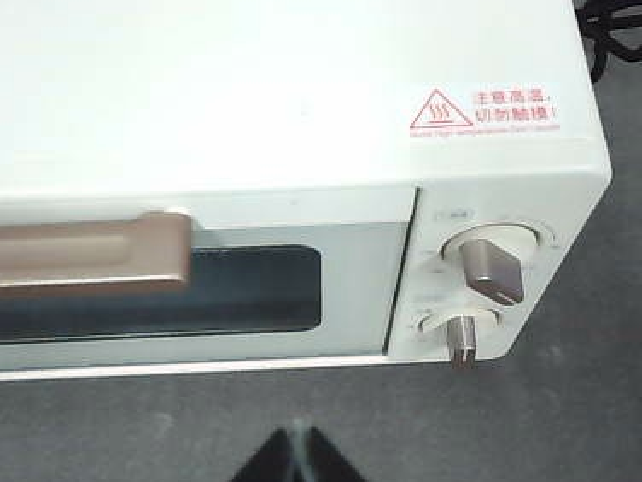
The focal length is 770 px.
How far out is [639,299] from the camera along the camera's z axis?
462 mm

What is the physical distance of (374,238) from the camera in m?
0.293

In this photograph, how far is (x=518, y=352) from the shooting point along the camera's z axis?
444 mm

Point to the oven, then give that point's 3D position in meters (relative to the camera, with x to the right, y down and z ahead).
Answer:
[168, 113], at (-0.053, -0.044, 0.268)

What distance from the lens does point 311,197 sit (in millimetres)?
264

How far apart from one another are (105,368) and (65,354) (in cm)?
2.4

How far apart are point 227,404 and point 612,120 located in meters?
0.315

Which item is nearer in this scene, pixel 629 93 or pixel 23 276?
pixel 23 276

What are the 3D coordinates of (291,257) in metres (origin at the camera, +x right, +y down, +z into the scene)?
(-0.012, 0.006, 0.306)

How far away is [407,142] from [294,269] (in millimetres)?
80

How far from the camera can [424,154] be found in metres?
0.261

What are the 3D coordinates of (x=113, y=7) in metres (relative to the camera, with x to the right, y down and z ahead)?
(-0.077, -0.086, 0.292)

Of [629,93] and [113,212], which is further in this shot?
[629,93]

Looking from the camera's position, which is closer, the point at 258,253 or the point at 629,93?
the point at 258,253

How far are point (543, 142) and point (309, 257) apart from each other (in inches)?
3.85

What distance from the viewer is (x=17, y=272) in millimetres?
254

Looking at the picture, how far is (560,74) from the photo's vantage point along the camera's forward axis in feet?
0.908

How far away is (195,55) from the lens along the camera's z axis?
0.281 m
